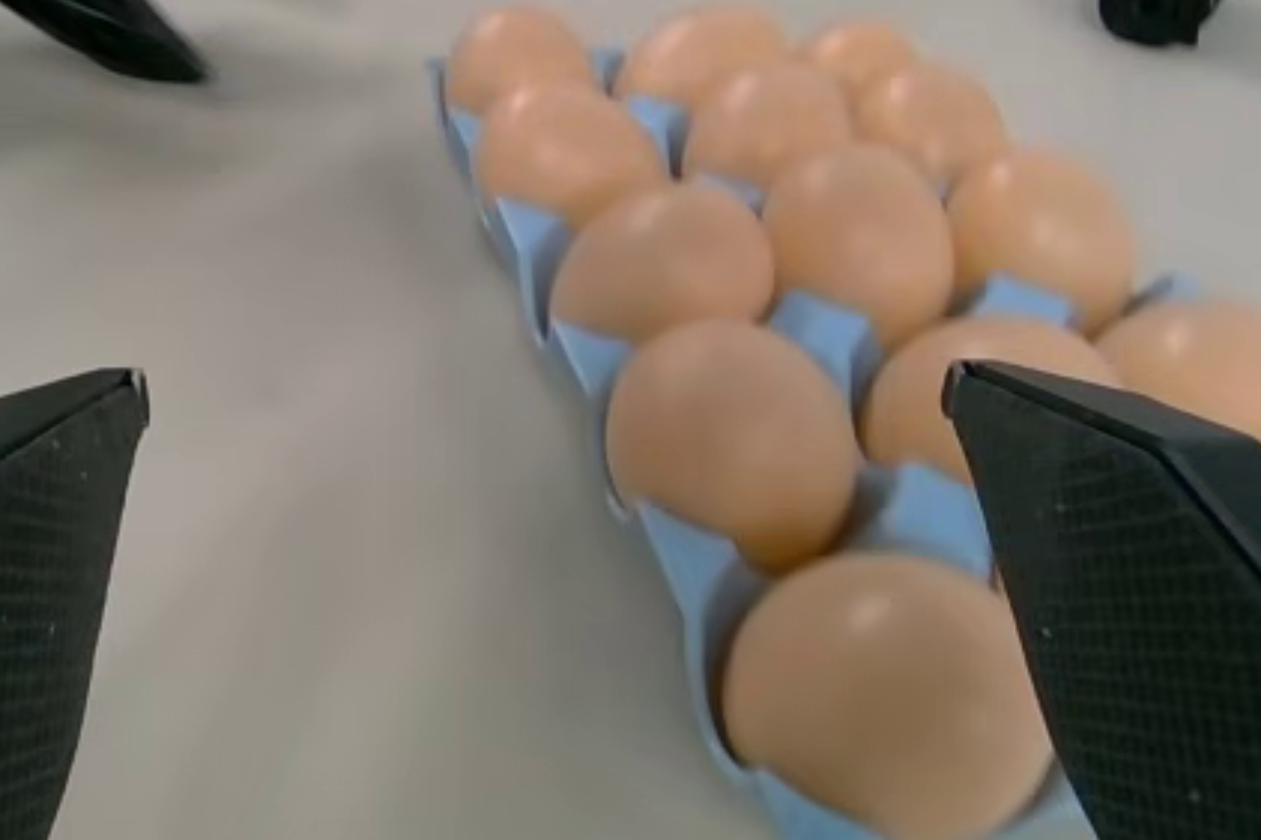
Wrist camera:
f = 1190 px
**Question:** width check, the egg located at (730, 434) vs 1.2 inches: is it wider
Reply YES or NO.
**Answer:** YES

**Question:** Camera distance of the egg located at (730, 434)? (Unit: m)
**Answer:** That's 0.200 metres.

